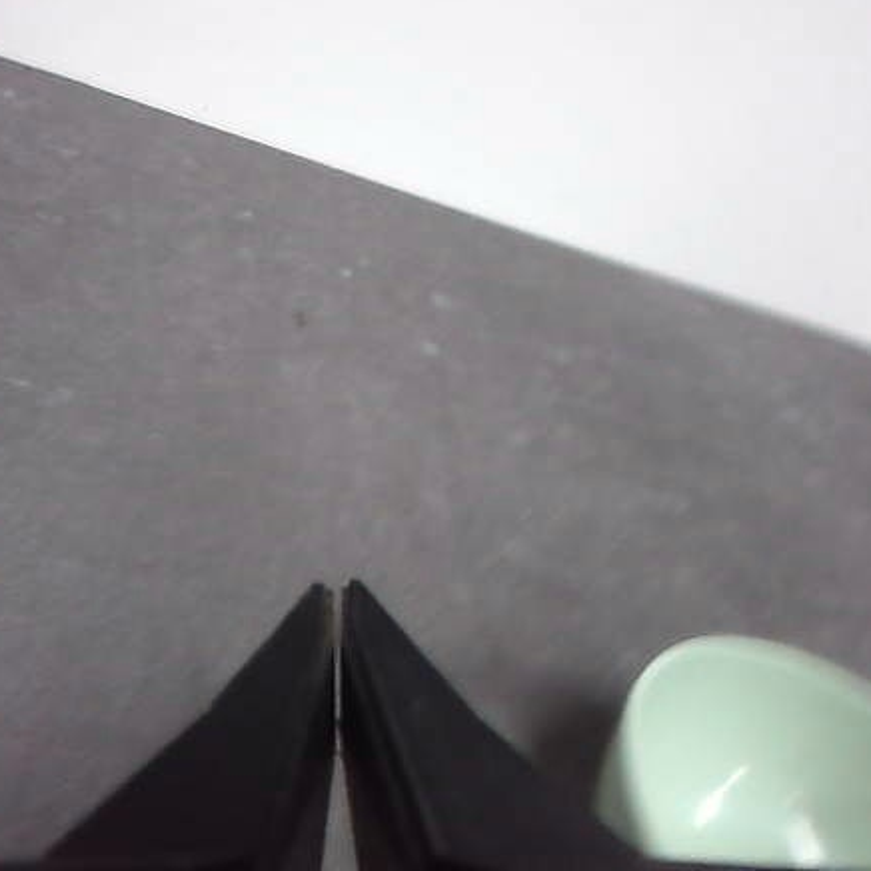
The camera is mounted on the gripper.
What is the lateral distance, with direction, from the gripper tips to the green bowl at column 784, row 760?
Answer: Right by 0.139m
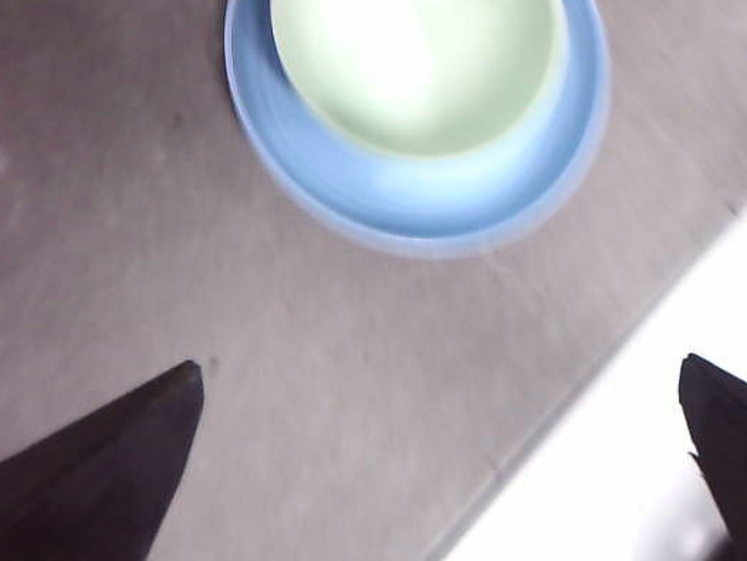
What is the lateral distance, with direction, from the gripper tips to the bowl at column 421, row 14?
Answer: Left by 0.014m
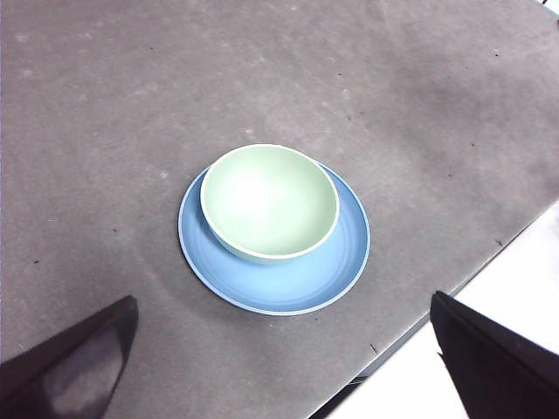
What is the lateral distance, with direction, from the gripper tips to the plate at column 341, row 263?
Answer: Right by 0.056m
